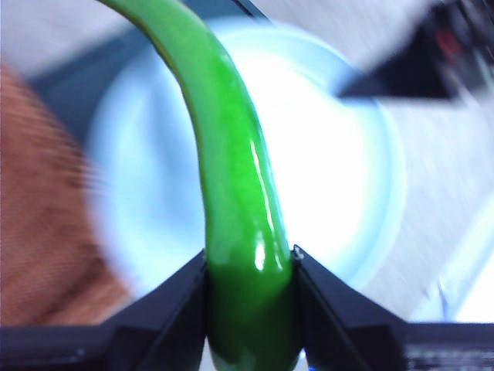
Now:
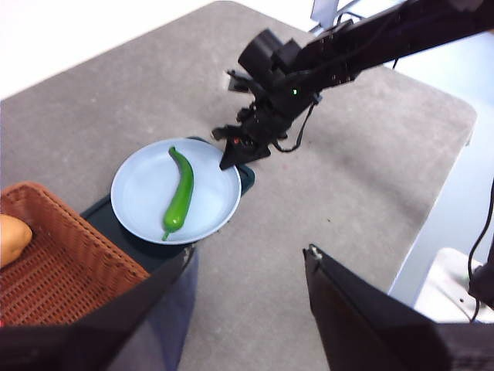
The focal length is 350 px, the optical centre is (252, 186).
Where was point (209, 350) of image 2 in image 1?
hidden
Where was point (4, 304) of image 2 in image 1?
out of view
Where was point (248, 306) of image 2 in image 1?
hidden
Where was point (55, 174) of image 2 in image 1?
out of view
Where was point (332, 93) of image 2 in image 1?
out of view
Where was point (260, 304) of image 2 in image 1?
hidden
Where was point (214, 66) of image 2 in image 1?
out of view
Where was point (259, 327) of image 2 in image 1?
hidden
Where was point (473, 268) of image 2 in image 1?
out of view
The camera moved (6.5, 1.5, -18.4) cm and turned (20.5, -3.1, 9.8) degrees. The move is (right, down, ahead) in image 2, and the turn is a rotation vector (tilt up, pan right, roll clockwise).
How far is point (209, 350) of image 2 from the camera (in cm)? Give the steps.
In image 1: hidden, so can't triangulate
Depth ≈ 43.8 cm
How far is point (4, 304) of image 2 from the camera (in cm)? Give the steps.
In image 1: out of view, so can't triangulate
Depth ≈ 43.9 cm
